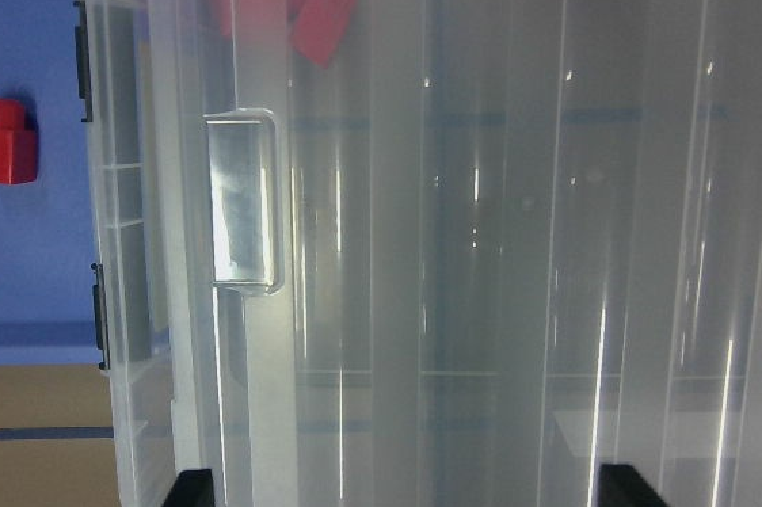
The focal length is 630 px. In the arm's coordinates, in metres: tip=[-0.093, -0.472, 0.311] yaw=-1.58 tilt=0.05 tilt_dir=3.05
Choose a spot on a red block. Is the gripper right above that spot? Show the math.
Red block: at (2, 143)
Going straight down, the gripper lands at: (374, 265)
Error right in the image ≈ -0.252 m
Error up in the image ≈ 0.094 m
Image right, in the arm's axes = (cos(yaw), sin(yaw)) = (cos(-1.58), sin(-1.58)) = (-0.009, -1.000)
Image up, in the arm's axes = (-sin(yaw), cos(yaw)) = (1.000, -0.009)
Move = error right × image right + error up × image up = -0.252 × (-0.009, -1.000) + 0.094 × (1.000, -0.009) = (0.096, 0.251) m
Target = tip + move = (-0.093, -0.472) + (0.096, 0.251) = (0.003, -0.221) m
Length of the move = √(0.096² + 0.251²) = 0.269 m
Lined up (within 0.02 m)? 0.269 ≥ 0.02, so no
